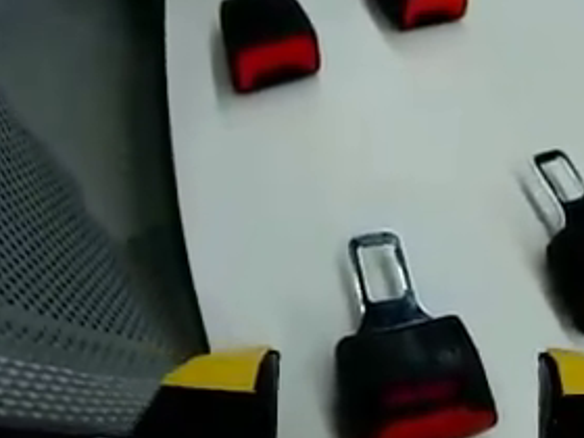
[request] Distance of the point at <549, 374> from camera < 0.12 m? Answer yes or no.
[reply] Yes
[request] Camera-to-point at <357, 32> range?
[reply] 0.263 m
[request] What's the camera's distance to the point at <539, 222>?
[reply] 0.187 m
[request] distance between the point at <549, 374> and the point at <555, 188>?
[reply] 0.130 m
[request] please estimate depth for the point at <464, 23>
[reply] 0.259 m
